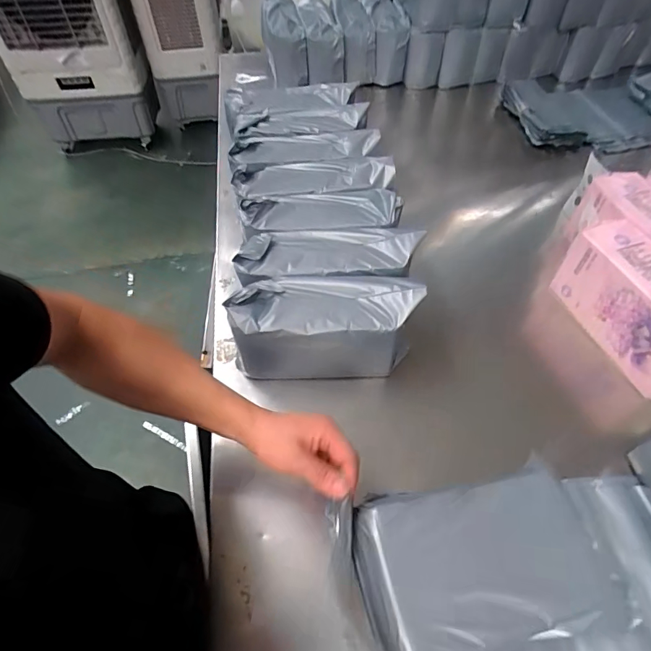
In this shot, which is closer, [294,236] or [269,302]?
[269,302]

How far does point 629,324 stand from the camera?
64.9 centimetres

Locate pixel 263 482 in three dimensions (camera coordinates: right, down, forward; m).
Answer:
(-0.093, 0.237, 0.661)

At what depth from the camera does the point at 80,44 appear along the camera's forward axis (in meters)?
2.067

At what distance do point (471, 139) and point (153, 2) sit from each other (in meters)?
1.690

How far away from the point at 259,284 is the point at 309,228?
0.134m

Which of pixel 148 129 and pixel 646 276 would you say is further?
pixel 148 129

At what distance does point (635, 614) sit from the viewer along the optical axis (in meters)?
0.433

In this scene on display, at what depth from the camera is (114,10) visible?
1974 millimetres

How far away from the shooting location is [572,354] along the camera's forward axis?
78.6 cm

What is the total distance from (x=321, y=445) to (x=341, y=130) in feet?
1.958

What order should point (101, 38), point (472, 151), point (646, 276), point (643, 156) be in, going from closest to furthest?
point (646, 276)
point (643, 156)
point (472, 151)
point (101, 38)

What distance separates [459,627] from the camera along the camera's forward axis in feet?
1.221

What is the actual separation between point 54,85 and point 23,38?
22.8 cm

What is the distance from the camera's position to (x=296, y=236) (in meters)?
0.640

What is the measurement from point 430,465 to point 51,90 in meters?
2.647

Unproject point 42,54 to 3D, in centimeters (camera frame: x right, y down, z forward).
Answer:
(-132.6, -127.1, 205.1)

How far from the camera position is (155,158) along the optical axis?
239.6 cm

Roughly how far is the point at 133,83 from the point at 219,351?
209.7cm

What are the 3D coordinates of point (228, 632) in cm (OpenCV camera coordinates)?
(-10.5, 33.4, 47.6)

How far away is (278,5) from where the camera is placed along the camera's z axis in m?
1.191

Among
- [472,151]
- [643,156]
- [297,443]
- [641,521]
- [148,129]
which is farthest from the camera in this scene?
[148,129]

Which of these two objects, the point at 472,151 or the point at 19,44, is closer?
the point at 472,151
